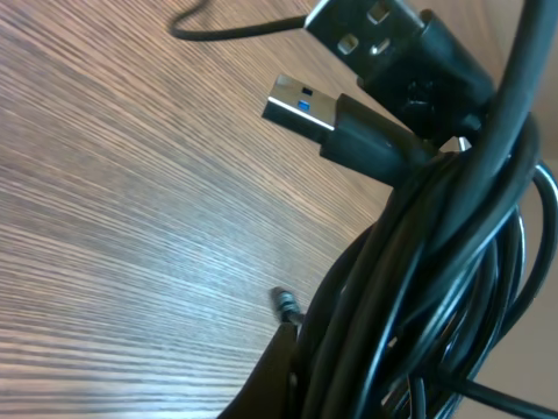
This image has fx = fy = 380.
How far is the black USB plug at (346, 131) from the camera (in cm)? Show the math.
Actual size: about 1.6 cm
Edges: (330, 160), (362, 105)
Size in pixels = sqrt((362 - 330)^2 + (160 - 105)^2) = 64 px
Depth = focal length * actual size / size in pixels = 380 * 1.6 / 64 = 9.5 cm
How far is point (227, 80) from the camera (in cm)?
24.4
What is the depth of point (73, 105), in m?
0.183
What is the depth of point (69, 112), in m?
0.183
